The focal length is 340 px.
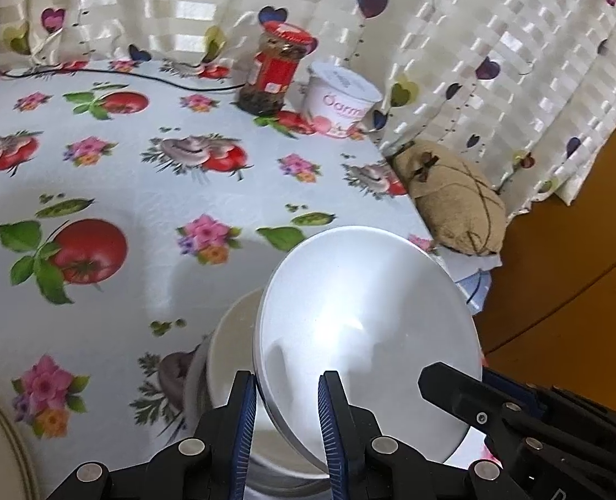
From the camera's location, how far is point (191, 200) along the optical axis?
303 millimetres

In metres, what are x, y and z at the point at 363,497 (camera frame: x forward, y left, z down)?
(0.059, -0.013, 0.053)

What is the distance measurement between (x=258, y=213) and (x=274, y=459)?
23.9 cm

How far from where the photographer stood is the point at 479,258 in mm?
753

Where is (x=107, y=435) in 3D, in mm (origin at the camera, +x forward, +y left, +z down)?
(158, 123, 110)

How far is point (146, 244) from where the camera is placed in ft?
0.835

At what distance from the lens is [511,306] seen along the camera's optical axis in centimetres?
90.7

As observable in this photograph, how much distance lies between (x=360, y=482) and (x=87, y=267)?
0.244m

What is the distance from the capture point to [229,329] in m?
0.163

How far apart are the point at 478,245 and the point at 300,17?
537 millimetres

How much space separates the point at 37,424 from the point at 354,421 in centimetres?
19.8

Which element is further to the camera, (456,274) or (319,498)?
(456,274)

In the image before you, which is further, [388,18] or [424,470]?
[388,18]

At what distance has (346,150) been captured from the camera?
483mm

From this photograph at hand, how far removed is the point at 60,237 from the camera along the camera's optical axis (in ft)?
0.736

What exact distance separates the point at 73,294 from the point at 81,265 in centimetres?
2.7

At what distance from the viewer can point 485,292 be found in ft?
2.501

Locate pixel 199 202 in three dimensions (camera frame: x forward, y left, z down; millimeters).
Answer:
(306, 100, -47)

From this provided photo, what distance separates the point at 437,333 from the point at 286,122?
1.298 ft

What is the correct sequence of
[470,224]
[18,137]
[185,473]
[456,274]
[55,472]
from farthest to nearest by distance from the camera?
1. [456,274]
2. [470,224]
3. [18,137]
4. [55,472]
5. [185,473]

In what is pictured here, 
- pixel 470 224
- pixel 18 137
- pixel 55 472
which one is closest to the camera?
pixel 55 472

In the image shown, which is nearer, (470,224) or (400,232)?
(400,232)

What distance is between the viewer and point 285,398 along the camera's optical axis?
13.5cm
